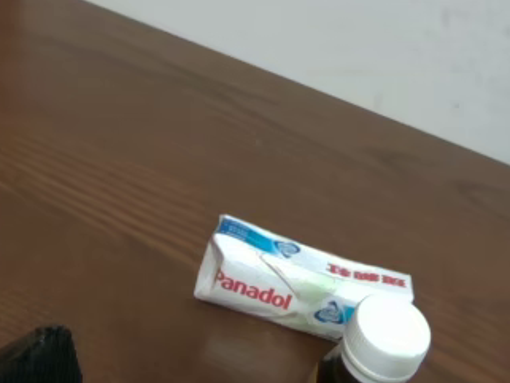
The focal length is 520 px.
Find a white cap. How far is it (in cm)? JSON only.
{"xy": [386, 340], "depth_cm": 18.3}
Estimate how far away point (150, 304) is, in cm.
30.4
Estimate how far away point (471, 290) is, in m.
0.40
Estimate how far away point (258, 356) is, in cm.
29.5
